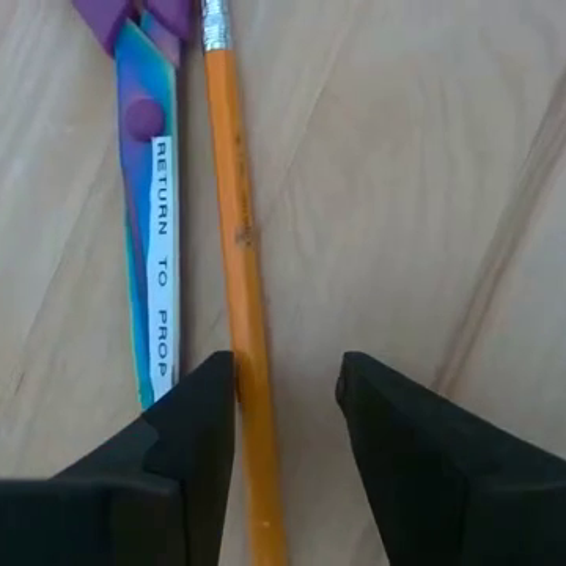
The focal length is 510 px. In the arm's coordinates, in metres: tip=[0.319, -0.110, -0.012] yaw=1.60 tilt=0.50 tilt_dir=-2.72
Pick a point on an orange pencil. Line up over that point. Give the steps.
Orange pencil: at (241, 269)
Spot straight below the gripper: (294, 375)
Gap right in the picture ≈ -0.010 m
Gap up in the picture ≈ 0.023 m
Picture right, in the arm's axes = (cos(yaw), sin(yaw)) = (cos(1.60), sin(1.60)) = (-0.029, 1.000)
Picture up, in the arm's axes = (-sin(yaw), cos(yaw)) = (-1.000, -0.029)
Move = gap right * picture right + gap up * picture up = -0.010 * (-0.029, 1.000) + 0.023 * (-1.000, -0.029) = (-0.023, -0.011) m
Target = tip + move = (0.319, -0.110) + (-0.023, -0.011) = (0.296, -0.121) m
Length of the move = sqrt((-0.023)^2 + (-0.011)^2) = 0.025 m
Lined up already (within 0.02 m)? 0.025 >= 0.02, so no
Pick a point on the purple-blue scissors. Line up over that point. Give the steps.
Purple-blue scissors: at (147, 236)
Spot straight below the gripper: (294, 375)
Gap right in the picture ≈ -0.032 m
Gap up in the picture ≈ 0.031 m
Picture right, in the arm's axes = (cos(yaw), sin(yaw)) = (cos(1.60), sin(1.60)) = (-0.029, 1.000)
Picture up, in the arm's axes = (-sin(yaw), cos(yaw)) = (-1.000, -0.029)
Move = gap right * picture right + gap up * picture up = -0.032 * (-0.029, 1.000) + 0.031 * (-1.000, -0.029) = (-0.030, -0.033) m
Target = tip + move = (0.319, -0.110) + (-0.030, -0.033) = (0.289, -0.143) m
Length of the move = sqrt((-0.030)^2 + (-0.033)^2) = 0.045 m
Lined up already (within 0.02 m)? 0.045 >= 0.02, so no
